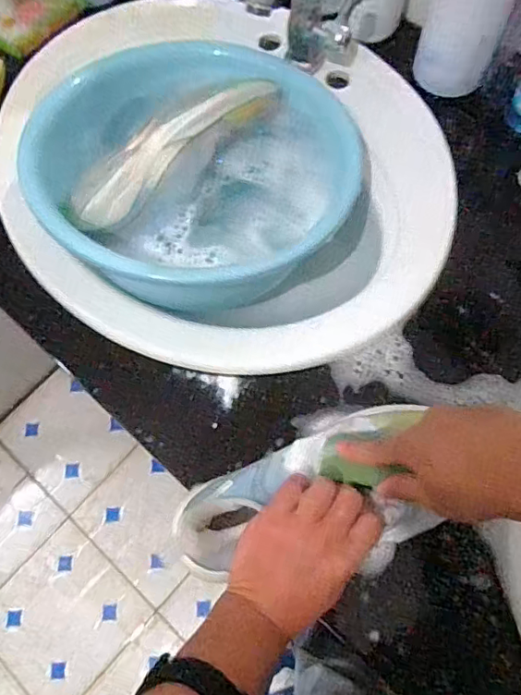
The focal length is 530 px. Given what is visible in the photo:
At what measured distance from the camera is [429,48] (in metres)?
0.561

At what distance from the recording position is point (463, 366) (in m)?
0.511

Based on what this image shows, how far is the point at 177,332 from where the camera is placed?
530 millimetres

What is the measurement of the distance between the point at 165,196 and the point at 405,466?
0.356 metres

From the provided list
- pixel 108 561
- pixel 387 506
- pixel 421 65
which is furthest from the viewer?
pixel 108 561

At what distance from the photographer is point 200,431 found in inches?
19.98

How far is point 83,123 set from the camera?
0.566 meters

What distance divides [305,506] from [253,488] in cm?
4.9

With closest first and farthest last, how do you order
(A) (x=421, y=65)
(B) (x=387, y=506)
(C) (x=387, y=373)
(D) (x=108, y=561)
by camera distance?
(B) (x=387, y=506)
(C) (x=387, y=373)
(A) (x=421, y=65)
(D) (x=108, y=561)

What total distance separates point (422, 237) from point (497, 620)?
355mm

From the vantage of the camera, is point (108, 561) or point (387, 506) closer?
point (387, 506)

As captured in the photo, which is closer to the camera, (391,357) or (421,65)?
(391,357)

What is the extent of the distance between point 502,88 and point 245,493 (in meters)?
0.503

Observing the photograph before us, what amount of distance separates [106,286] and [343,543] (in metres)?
0.334

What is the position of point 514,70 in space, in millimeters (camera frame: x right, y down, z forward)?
(267, -290, 551)

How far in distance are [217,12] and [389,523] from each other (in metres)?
0.644

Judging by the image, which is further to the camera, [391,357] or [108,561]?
[108,561]

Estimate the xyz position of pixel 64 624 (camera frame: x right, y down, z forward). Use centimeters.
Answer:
(-43.8, 61.7, 117.2)

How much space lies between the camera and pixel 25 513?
125.3 centimetres

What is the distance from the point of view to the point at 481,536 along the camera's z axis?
0.458 m

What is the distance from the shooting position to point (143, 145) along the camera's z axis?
0.527 m

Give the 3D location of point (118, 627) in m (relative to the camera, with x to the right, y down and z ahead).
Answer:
(-0.311, 0.613, 1.153)

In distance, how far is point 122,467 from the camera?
124.9 centimetres
